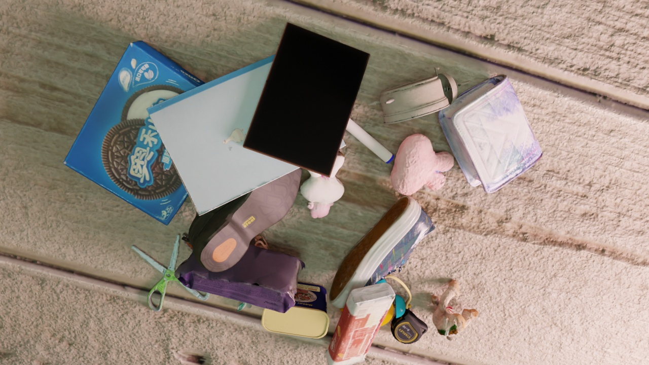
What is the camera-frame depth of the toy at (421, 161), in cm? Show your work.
Opposite edges: (393, 164), (454, 164)
Physical span parallel to the image plane ~ 10.2 cm
Span in pixels = 454 - 393 = 61 px
Focal length ~ 470 px
Distance from the camera = focal length * physical span / span in pixels = 470 * 10.2 / 61 = 78.6 cm
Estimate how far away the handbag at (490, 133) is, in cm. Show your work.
Opposite edges: (467, 90), (512, 180)
Physical span parallel to the image plane ~ 16.5 cm
Span in pixels = sqrt((512 - 467)**2 + (180 - 90)**2) = 101 px
Distance from the camera = focal length * physical span / span in pixels = 470 * 16.5 / 101 = 76.8 cm
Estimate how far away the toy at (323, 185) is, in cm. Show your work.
Opposite edges: (340, 152), (313, 218)
Physical span parallel to the image plane ~ 12.2 cm
Span in pixels = sqrt((340 - 313)**2 + (218 - 152)**2) = 71 px
Distance from the camera = focal length * physical span / span in pixels = 470 * 12.2 / 71 = 80.8 cm
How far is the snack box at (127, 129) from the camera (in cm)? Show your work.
Opposite edges: (186, 71), (116, 195)
Physical span parallel to the image plane ~ 23.4 cm
Span in pixels = sqrt((186 - 116)**2 + (195 - 71)**2) = 142 px
Distance from the camera = focal length * physical span / span in pixels = 470 * 23.4 / 142 = 77.5 cm
